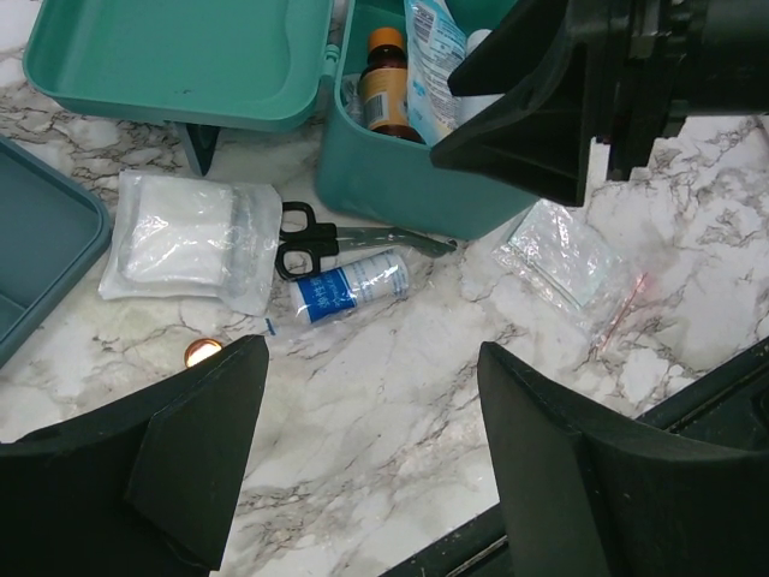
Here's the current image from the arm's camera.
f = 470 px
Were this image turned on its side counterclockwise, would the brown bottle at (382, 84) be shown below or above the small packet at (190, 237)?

above

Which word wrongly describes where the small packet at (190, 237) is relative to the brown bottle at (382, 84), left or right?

right

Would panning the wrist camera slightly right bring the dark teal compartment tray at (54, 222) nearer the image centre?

no

